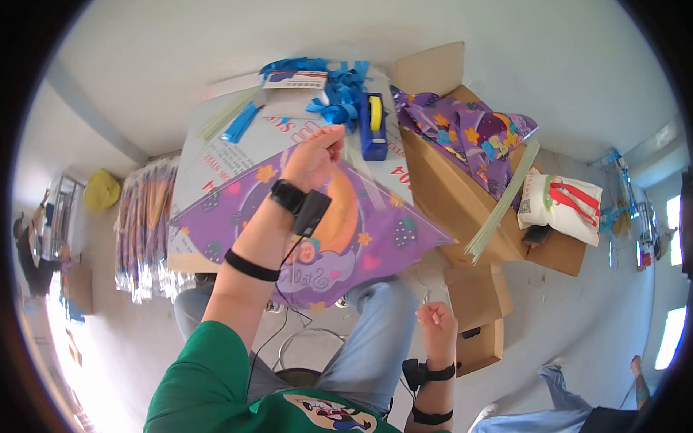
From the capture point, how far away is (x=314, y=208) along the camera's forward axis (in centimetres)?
31.8

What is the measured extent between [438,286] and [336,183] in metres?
0.735

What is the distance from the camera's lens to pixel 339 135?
1.166ft

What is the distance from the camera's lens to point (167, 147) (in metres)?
0.741

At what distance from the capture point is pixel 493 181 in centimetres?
60.9

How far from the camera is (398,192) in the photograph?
0.628m

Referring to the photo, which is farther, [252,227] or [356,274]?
[356,274]

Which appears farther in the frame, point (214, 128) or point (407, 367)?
point (214, 128)

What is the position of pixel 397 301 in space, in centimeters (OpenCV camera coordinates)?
(11.9, 20.3, 49.7)

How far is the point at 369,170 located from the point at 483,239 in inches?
15.17

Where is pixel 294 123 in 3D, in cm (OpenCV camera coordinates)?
(-17.2, -30.5, 67.5)

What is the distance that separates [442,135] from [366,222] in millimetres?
376

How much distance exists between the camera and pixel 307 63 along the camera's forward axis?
0.704 meters

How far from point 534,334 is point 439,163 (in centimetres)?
125.5

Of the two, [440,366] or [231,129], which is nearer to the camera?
[440,366]

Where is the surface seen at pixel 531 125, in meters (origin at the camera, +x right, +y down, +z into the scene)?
(0.751, -0.384, 0.628)

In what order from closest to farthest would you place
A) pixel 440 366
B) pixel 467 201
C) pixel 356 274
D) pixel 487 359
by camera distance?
pixel 440 366, pixel 356 274, pixel 467 201, pixel 487 359

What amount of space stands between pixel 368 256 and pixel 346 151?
31.2 cm

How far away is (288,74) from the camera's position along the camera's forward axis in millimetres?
641

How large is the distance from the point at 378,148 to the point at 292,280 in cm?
42.2

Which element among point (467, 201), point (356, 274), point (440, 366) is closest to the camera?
point (440, 366)

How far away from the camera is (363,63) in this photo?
0.745 meters

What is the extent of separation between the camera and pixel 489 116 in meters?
0.637
